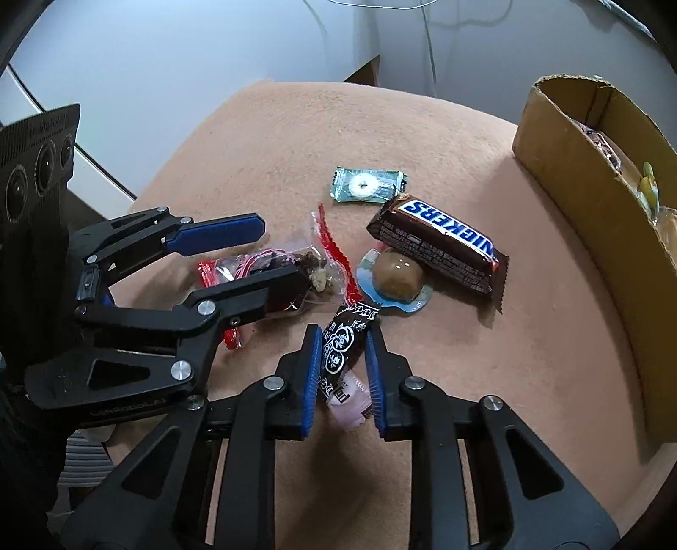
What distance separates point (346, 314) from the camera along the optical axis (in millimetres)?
119

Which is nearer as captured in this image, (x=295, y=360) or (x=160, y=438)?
(x=160, y=438)

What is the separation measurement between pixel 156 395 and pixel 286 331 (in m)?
0.08

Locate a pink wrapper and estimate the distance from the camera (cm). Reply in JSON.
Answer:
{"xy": [350, 401], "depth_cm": 10.8}

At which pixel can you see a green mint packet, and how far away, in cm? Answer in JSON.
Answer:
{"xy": [365, 186], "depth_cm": 15.4}

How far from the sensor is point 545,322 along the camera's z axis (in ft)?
0.34

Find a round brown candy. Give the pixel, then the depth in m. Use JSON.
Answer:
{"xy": [397, 279], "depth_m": 0.118}

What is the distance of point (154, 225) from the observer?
0.12 m

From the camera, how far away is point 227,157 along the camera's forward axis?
0.689 ft

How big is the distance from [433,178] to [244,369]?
0.16 meters

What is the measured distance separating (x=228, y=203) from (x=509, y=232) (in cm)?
19.4

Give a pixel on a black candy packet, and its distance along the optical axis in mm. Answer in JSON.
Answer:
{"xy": [342, 346], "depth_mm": 112}

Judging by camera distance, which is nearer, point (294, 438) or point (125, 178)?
point (294, 438)

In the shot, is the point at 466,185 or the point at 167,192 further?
the point at 167,192

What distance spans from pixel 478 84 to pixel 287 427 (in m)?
0.68

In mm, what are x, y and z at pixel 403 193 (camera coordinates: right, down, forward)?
(30, -35, 121)

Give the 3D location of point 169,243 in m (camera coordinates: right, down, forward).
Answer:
(-0.094, -0.013, 0.122)

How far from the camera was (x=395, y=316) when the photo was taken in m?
0.13

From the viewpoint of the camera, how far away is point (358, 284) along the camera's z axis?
0.432 ft

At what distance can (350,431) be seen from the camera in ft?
0.35

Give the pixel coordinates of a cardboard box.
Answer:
[593,181]

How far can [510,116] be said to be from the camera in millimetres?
441
